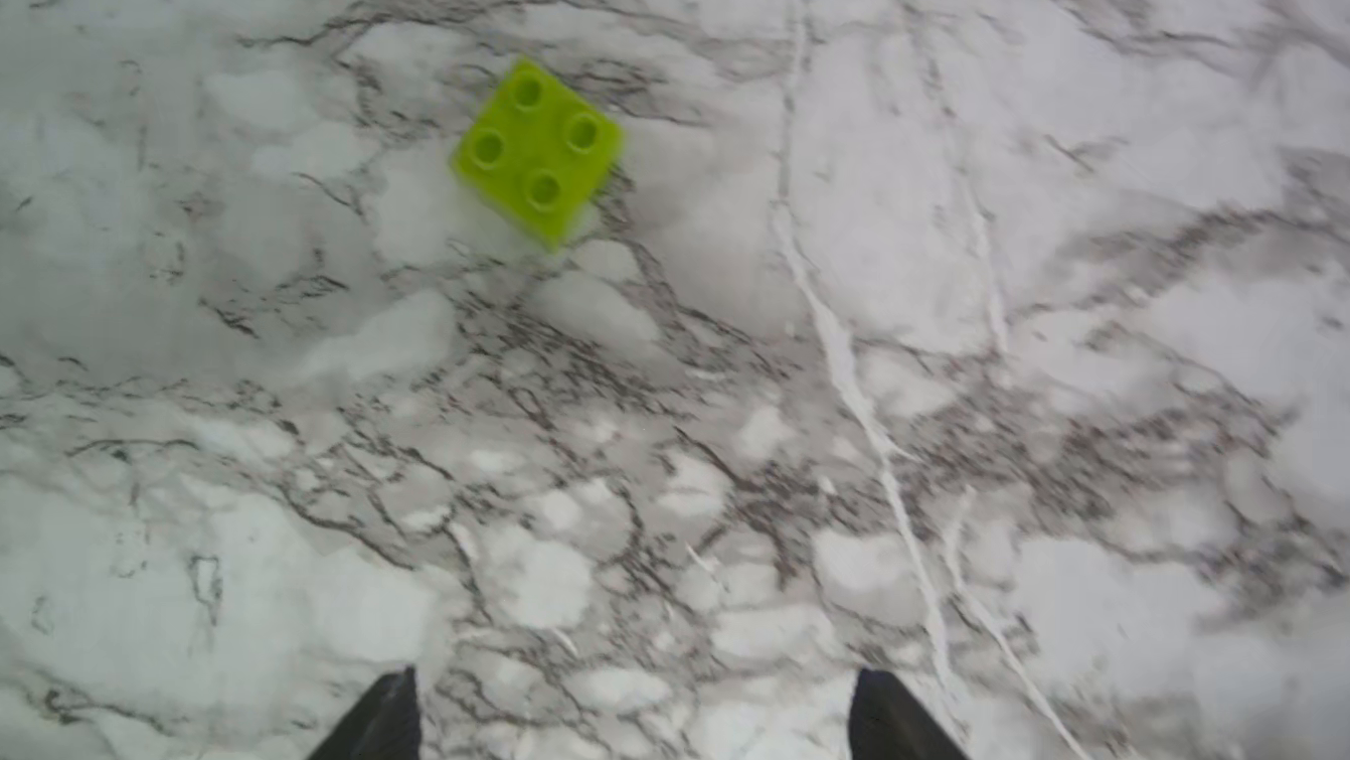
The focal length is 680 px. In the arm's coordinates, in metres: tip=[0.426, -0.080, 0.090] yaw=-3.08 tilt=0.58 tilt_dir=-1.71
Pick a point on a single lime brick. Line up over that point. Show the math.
Single lime brick: at (540, 152)
Going straight down, the gripper lands at: (586, 562)
Error right in the image ≈ -0.012 m
Error up in the image ≈ 0.094 m
Image right, in the arm's axes = (cos(yaw), sin(yaw)) = (cos(-3.08), sin(-3.08)) = (-0.998, -0.062)
Image up, in the arm's axes = (-sin(yaw), cos(yaw)) = (0.062, -0.998)
Move = error right × image right + error up × image up = -0.012 × (-0.998, -0.062) + 0.094 × (0.062, -0.998) = (0.018, -0.093) m
Target = tip + move = (0.426, -0.080) + (0.018, -0.093) = (0.444, -0.173) m
Length of the move = √(0.018² + (-0.093)²) = 0.095 m
Lined up already (within 0.02 m)? 0.095 ≥ 0.02, so no
